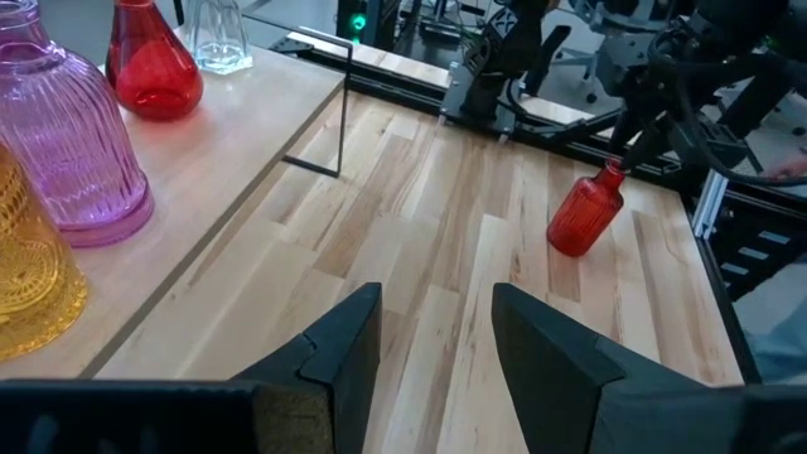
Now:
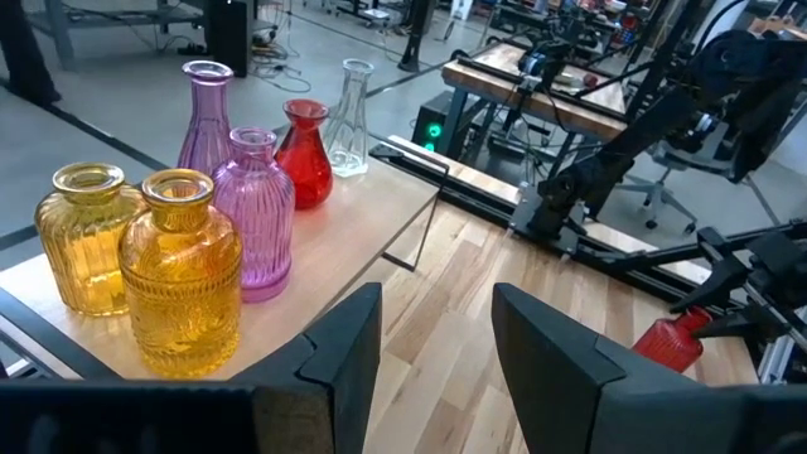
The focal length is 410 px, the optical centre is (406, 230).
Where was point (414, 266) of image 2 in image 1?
[337, 172]
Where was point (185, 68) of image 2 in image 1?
out of view
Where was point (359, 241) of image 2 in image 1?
[249, 148]
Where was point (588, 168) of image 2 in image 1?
[517, 31]
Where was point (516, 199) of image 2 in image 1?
[446, 83]
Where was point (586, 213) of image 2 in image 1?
[523, 89]
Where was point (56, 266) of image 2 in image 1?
out of view
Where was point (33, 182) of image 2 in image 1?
out of view
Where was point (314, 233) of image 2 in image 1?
[189, 148]
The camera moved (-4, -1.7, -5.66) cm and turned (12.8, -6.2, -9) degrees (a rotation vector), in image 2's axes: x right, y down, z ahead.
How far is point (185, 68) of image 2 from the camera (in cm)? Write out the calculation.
Match in image 1: out of view, so can't triangulate
Estimated depth: about 28.9 cm
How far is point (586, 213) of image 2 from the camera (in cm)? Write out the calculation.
Match in image 1: (523, 89)
Lens distortion: small
Without the rotation = (523, 89) rotated by (-12.8, 6.2, 9) degrees = (580, 205)
Shift in y = 205 - 213 = -8 px, too small to triangulate
Estimated depth: about 83.8 cm
